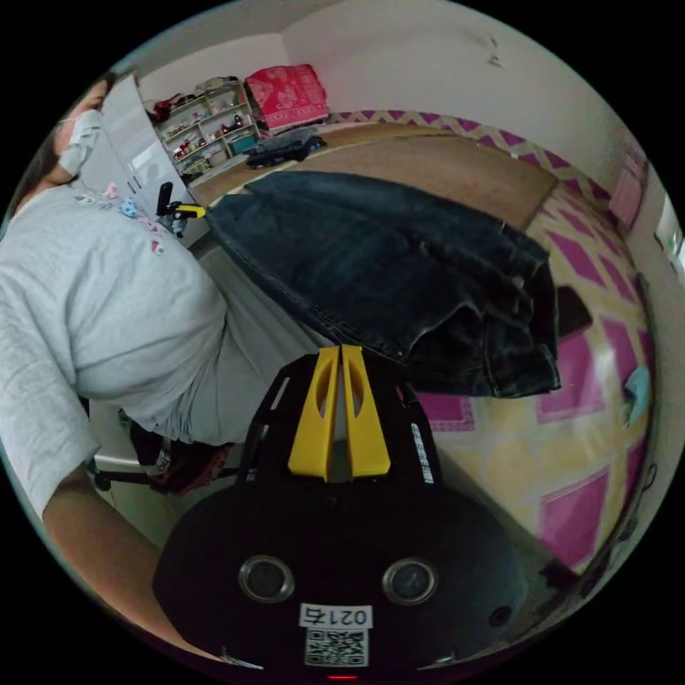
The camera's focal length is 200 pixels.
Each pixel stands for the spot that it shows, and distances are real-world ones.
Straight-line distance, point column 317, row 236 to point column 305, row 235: 4 centimetres.
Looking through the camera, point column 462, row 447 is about 26 centimetres away.
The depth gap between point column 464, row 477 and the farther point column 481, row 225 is 14 centimetres.
